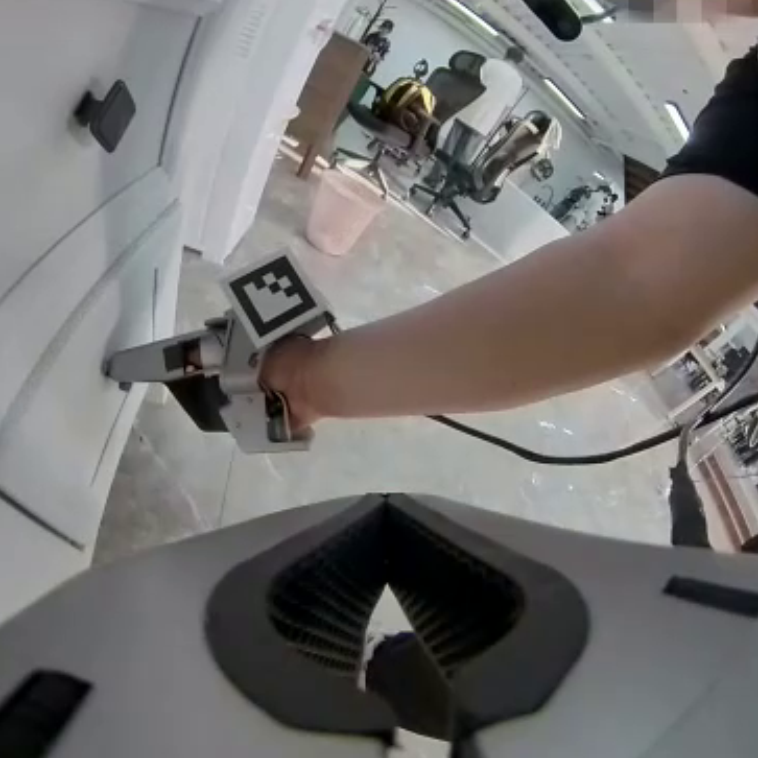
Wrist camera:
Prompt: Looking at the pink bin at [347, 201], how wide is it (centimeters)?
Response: 22.5

